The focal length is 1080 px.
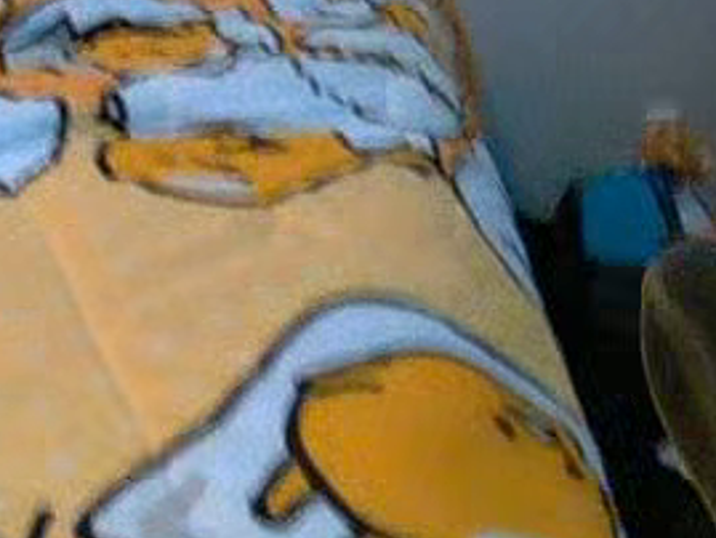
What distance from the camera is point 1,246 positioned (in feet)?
1.448

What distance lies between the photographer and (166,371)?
388 mm

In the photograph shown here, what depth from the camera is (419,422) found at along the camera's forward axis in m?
0.397

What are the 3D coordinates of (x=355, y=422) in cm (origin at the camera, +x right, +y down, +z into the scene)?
(-0.3, 5.3, 38.7)

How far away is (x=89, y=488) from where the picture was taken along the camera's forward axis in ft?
1.095

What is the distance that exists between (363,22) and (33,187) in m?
0.389

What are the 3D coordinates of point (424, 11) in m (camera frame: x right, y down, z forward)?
(0.055, -0.221, 0.935)

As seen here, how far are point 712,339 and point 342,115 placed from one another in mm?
540

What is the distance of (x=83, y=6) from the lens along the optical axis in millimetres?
733

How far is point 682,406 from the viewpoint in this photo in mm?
105

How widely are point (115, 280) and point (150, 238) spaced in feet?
0.128

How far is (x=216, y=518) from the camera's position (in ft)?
1.099

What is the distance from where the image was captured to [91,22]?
2.363ft

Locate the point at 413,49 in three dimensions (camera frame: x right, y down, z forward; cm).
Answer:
(3.9, -16.0, 79.5)

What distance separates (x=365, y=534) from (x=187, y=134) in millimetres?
284

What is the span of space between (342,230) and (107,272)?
0.116m

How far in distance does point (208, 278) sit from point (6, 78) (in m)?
0.243

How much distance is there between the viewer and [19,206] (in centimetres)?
47.3
